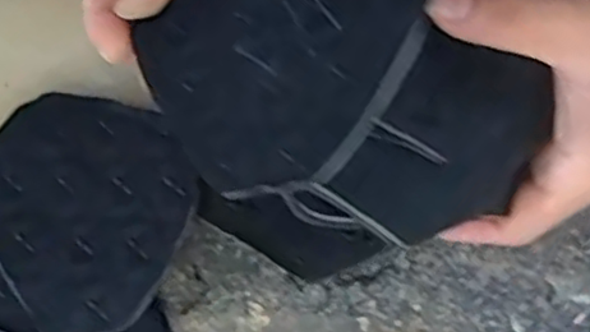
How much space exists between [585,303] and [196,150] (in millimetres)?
181

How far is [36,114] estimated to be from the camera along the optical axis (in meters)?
0.355

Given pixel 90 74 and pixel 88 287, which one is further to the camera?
pixel 90 74

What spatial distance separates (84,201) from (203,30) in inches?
4.25

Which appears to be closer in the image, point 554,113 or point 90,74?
point 554,113

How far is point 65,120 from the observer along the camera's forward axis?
347 mm

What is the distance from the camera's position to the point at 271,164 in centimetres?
23.2

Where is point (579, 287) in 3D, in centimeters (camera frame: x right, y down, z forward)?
(11.9, 5.1, 32.5)

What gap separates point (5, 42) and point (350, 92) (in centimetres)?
20.6

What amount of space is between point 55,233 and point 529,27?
0.674ft

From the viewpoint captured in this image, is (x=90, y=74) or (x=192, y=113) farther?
(x=90, y=74)

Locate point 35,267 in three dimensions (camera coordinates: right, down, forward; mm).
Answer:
(-105, 41, 329)

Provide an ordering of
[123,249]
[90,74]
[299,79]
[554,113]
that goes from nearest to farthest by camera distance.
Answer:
[299,79] < [554,113] < [123,249] < [90,74]

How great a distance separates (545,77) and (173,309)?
0.177m

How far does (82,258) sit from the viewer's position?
0.324 metres

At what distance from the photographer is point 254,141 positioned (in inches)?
9.35

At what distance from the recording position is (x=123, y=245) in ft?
1.040

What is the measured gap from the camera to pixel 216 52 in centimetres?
25.4

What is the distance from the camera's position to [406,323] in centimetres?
32.7

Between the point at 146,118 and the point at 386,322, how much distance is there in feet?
0.425

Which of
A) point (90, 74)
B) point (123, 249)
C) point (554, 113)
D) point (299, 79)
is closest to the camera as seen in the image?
point (299, 79)

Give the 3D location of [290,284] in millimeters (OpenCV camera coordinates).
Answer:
(-2, 49, 331)

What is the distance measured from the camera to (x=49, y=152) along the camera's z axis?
343 millimetres
